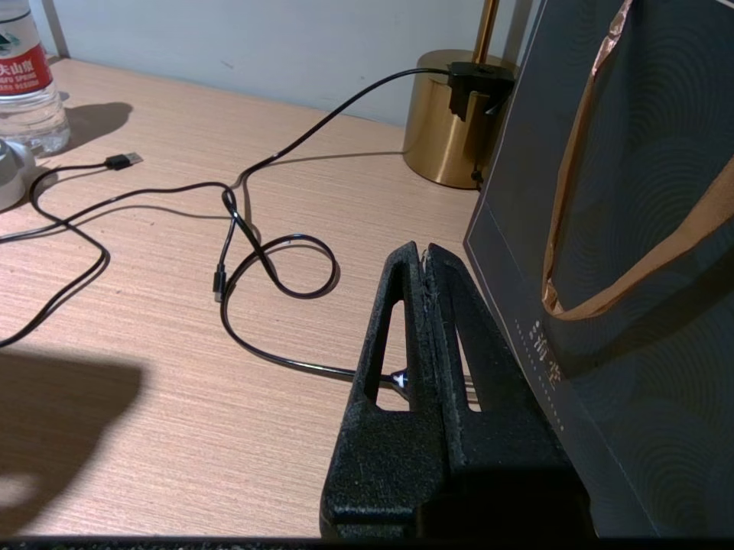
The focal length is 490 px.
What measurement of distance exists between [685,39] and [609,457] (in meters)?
0.198

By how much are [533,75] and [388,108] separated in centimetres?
29.2

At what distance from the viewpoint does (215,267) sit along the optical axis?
0.390 meters

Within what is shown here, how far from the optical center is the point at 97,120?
52.5cm

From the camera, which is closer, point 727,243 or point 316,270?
point 727,243

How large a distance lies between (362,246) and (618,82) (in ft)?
0.780

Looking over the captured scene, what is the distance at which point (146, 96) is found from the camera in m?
0.572

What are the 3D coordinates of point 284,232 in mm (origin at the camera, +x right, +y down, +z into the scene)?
(-70, -36, 428)

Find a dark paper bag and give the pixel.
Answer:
(693, 253)

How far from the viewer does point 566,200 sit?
0.254m

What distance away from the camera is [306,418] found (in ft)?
1.001

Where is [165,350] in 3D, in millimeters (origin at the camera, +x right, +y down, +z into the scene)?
(-132, 50, 331)

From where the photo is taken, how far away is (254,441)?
29.1 centimetres

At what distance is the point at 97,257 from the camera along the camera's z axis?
0.385m

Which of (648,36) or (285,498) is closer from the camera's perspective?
(648,36)

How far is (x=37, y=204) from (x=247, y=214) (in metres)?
0.171

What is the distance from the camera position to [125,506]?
25.8cm
